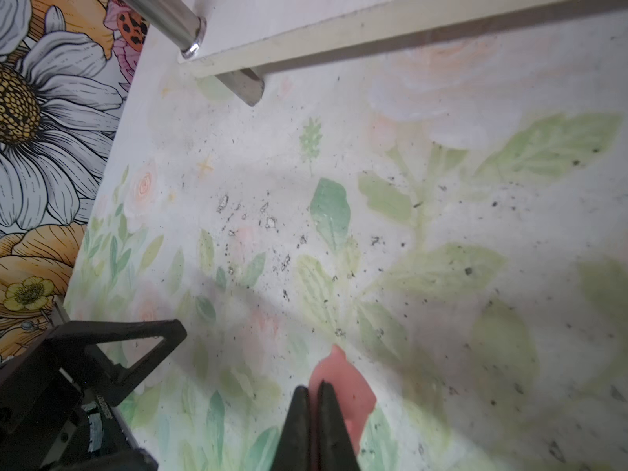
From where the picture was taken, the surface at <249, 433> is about 18.5 centimeters away.
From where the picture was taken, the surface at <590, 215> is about 11.2 centimeters away.
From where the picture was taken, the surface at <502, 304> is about 12.2 centimeters away.
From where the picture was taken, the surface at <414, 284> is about 14.5 centimeters away.
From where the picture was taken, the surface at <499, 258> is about 12.6 centimeters away.
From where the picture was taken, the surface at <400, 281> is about 15.0 centimeters away.
